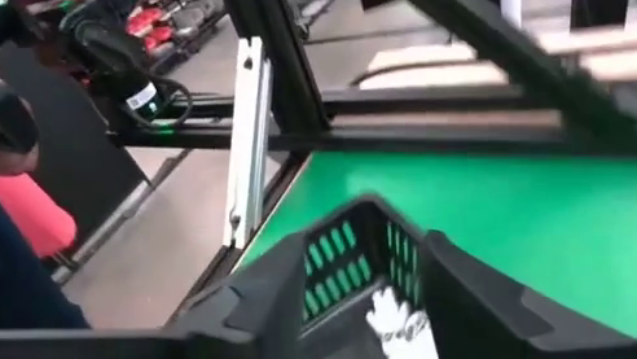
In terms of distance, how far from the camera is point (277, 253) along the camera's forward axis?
9.1 centimetres

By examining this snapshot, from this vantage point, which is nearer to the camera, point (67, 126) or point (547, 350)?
point (547, 350)

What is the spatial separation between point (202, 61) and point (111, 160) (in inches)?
51.93

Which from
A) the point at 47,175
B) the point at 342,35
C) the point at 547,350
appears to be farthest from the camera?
the point at 342,35

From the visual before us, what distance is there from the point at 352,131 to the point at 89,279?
150.5 cm

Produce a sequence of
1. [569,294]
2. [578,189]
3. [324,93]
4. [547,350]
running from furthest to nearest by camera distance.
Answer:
1. [324,93]
2. [578,189]
3. [569,294]
4. [547,350]

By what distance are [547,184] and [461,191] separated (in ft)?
0.167

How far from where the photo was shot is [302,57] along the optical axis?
315 millimetres

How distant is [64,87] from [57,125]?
141 millimetres

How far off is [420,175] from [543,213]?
85 millimetres

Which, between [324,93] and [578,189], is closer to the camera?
[578,189]

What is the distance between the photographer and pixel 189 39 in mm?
2949

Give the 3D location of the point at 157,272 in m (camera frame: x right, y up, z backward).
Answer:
(-0.546, -0.316, -1.436)

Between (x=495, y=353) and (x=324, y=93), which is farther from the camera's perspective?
(x=324, y=93)

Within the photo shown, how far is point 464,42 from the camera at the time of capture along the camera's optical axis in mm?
243

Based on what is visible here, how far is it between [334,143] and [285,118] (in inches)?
1.76

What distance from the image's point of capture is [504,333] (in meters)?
0.064

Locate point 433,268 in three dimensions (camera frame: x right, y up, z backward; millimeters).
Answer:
(25, -19, -92)

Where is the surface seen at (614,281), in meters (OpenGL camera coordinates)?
(0.142, -0.049, -0.198)

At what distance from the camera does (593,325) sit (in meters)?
0.061

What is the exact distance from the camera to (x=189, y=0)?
2.966m

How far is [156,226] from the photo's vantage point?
5.408 ft

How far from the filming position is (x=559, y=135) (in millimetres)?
266
